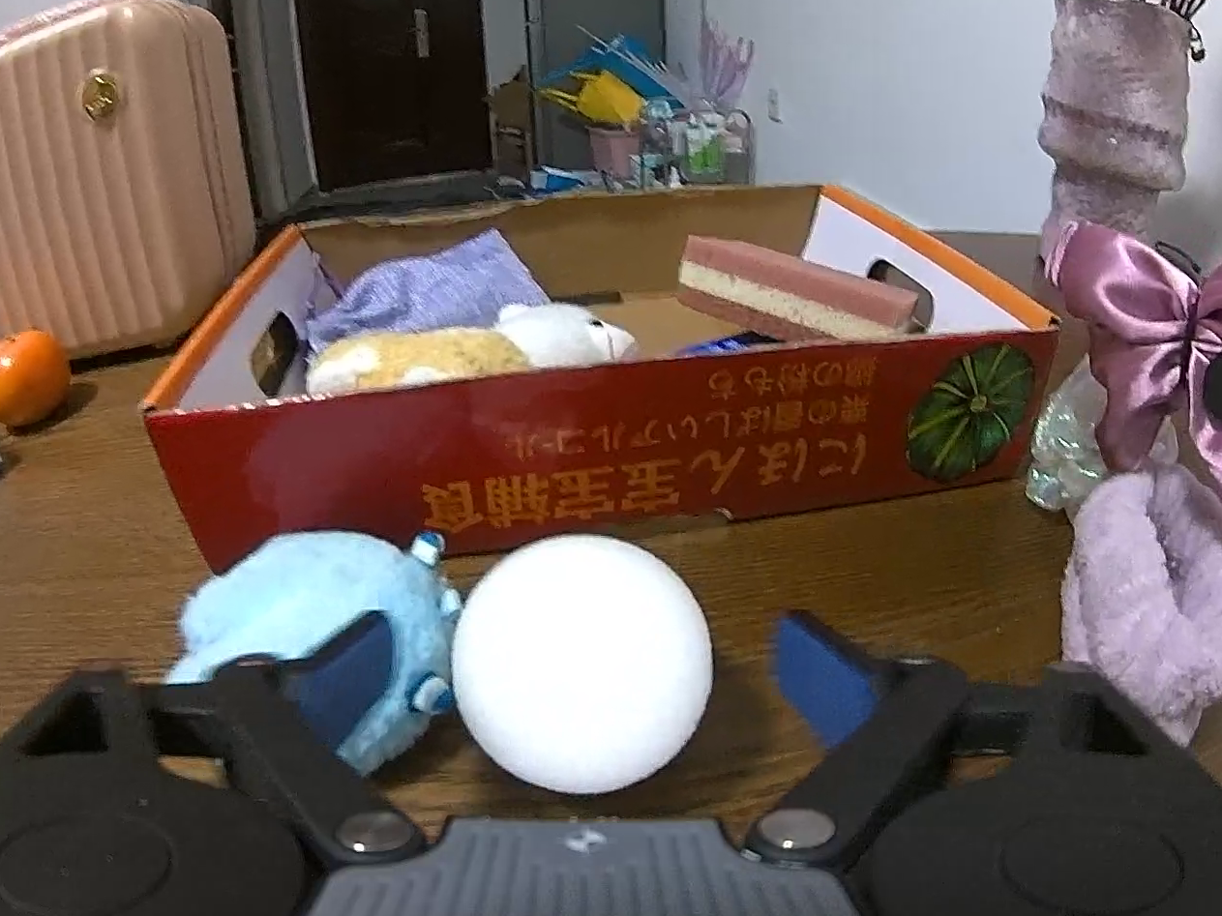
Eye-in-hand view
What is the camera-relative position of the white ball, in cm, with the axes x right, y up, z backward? [-0.2, -4.2, -14.5]
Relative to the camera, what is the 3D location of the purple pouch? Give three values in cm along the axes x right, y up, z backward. [-6.2, 8.1, -36.2]
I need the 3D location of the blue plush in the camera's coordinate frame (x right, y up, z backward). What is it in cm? [-7.5, -3.8, -18.2]
